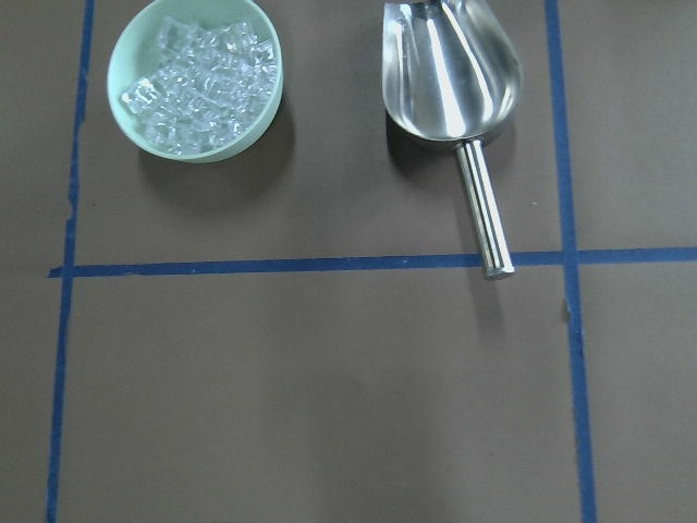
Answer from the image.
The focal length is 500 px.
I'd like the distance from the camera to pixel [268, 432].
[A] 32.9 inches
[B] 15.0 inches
[B]
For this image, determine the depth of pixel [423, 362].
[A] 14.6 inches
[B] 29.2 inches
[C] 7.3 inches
[A]
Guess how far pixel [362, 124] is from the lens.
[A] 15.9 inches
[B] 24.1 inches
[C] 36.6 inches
[A]
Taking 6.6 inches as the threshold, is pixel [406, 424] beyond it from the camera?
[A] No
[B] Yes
[B]
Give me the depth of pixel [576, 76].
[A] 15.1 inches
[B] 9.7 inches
[A]
